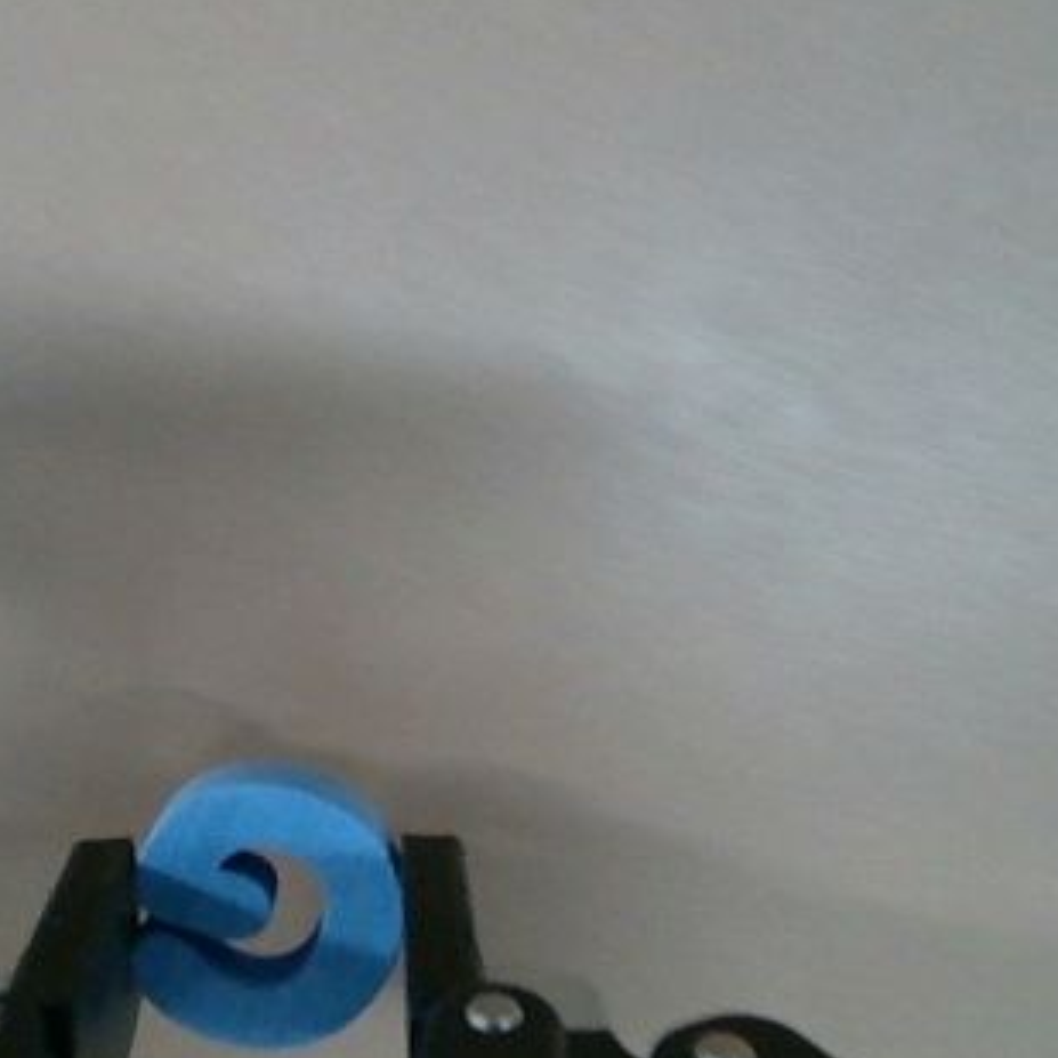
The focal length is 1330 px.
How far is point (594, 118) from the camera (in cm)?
18.5
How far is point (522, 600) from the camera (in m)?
0.186
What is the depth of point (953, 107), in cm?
18.1
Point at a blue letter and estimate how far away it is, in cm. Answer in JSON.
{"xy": [265, 909], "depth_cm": 14.9}
